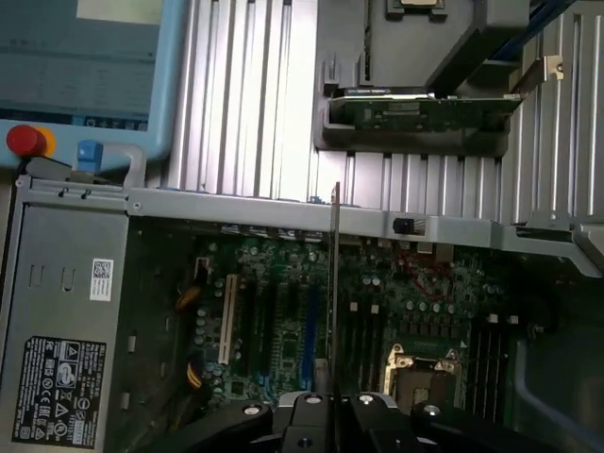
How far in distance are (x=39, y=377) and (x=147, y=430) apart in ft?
0.348

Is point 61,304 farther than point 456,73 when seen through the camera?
No

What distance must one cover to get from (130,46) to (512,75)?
406 millimetres

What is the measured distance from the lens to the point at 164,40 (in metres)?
0.370

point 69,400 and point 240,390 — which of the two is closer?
point 69,400

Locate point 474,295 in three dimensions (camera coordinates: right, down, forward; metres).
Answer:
(0.175, 0.066, 0.373)

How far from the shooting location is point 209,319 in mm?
372

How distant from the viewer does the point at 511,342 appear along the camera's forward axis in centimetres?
36.9

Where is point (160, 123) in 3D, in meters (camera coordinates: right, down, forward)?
(-0.138, -0.106, 0.364)

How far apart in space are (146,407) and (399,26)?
1.434ft

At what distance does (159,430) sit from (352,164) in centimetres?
31.5

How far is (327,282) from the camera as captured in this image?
0.376m

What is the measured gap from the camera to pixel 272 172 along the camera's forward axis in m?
0.397

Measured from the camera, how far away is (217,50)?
0.405 metres

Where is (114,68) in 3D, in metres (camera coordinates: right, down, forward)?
(-0.189, -0.165, 0.372)

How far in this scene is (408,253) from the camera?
0.374 m

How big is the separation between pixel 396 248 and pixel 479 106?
14.9cm

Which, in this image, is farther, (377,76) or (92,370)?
(377,76)

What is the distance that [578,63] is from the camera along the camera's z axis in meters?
0.405

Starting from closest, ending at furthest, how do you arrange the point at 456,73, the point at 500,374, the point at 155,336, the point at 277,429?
the point at 277,429 → the point at 155,336 → the point at 456,73 → the point at 500,374

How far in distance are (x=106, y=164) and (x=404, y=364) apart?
0.353m

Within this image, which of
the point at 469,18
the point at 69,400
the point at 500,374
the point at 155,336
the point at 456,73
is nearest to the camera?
the point at 69,400

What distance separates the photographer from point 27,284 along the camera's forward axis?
0.227 meters
